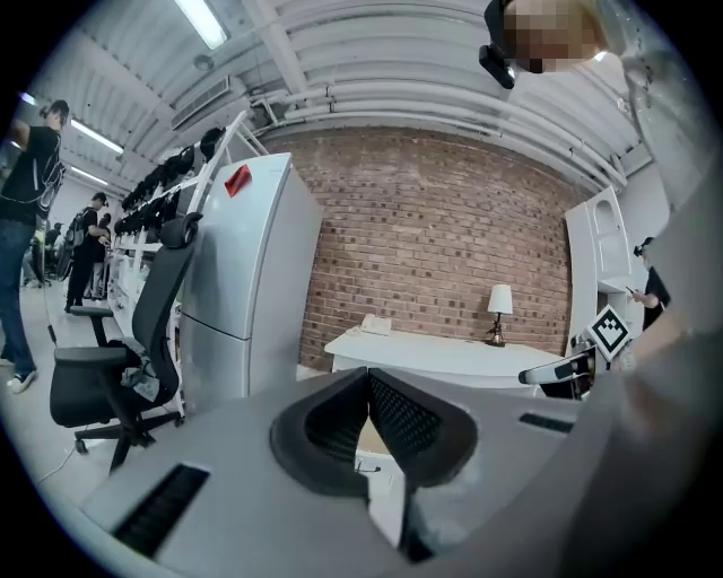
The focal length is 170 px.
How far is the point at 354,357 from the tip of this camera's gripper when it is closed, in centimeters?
44.5

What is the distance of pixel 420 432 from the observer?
5.5 cm

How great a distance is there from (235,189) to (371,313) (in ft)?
3.417

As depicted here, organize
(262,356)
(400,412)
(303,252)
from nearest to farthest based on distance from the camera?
(400,412) → (262,356) → (303,252)

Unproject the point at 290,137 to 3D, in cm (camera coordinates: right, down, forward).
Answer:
(-79.0, -159.6, 139.2)

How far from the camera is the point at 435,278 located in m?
1.093

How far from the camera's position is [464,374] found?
0.474m

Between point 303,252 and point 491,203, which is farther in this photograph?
point 491,203

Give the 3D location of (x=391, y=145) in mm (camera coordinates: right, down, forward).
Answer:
(230, -1235, 1231)

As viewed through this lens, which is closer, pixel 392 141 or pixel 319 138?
pixel 392 141

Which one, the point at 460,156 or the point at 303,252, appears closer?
the point at 303,252

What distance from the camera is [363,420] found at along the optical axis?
0.289 ft

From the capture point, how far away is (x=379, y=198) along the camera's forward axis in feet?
3.913

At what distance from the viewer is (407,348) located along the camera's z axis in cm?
71.4

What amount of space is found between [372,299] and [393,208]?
0.680 meters

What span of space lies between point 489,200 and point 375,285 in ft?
3.713

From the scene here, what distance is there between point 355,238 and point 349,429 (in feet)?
3.895

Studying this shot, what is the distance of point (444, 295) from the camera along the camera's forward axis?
1076mm

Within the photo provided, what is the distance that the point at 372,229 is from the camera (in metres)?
1.176

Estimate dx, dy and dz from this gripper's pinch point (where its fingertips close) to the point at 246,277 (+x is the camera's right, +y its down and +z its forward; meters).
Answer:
(-0.471, -0.090, 0.482)

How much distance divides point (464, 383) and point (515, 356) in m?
0.477

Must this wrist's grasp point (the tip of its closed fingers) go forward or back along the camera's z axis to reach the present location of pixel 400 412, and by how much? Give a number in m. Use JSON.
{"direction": "back", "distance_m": 0.042}

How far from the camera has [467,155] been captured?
3.747ft

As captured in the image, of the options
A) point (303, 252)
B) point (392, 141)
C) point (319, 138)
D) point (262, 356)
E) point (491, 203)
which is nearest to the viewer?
point (262, 356)

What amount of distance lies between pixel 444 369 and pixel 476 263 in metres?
0.887

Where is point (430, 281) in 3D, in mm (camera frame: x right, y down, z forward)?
(439, -31, 1095)

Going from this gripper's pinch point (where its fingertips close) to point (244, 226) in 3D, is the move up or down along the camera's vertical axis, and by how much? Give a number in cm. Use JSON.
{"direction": "up", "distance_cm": 30.9}
